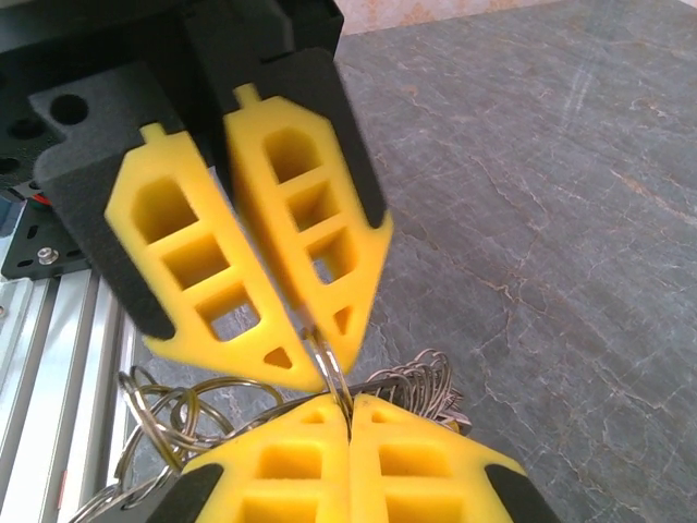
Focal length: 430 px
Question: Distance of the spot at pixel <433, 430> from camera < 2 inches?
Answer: no

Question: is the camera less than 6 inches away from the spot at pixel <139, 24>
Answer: yes

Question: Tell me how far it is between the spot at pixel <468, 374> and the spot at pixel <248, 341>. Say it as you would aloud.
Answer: eight inches

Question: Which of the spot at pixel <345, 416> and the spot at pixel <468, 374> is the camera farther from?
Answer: the spot at pixel <468, 374>

